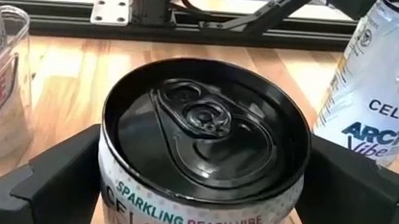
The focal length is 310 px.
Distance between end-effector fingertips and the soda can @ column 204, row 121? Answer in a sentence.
The gap between the jaw tips and the soda can @ column 204, row 121 is about 2.7 centimetres.
